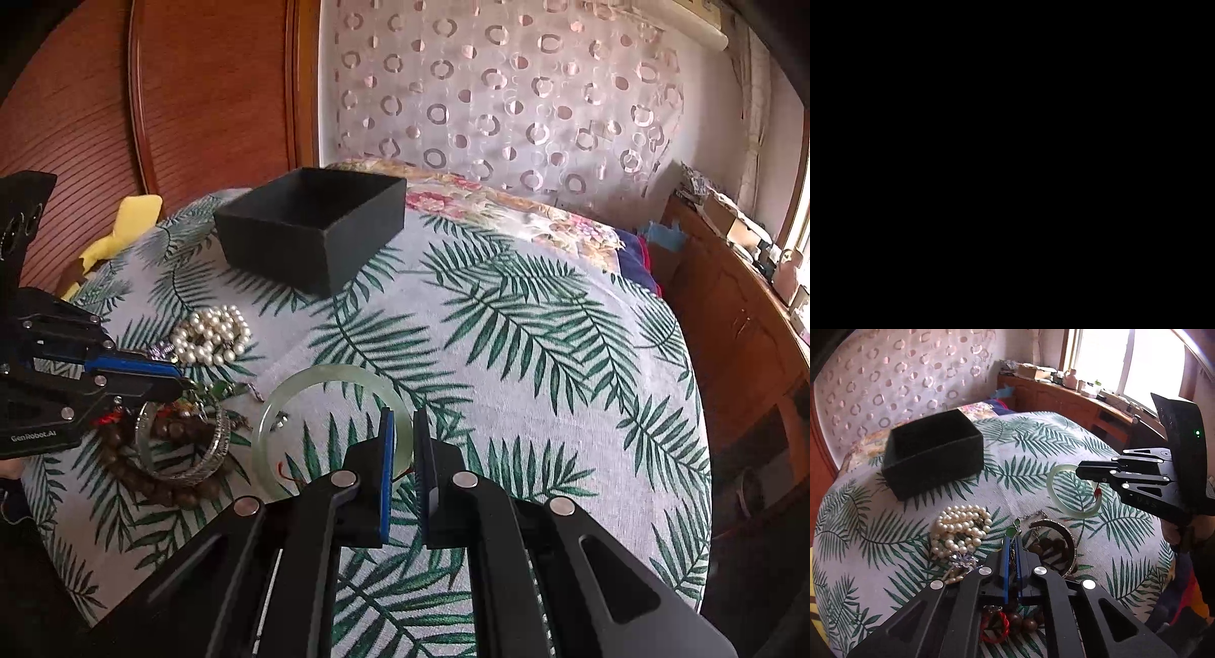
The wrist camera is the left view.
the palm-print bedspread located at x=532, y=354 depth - 19.5 centimetres
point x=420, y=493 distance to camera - 7.8 centimetres
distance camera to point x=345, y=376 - 13.8 centimetres
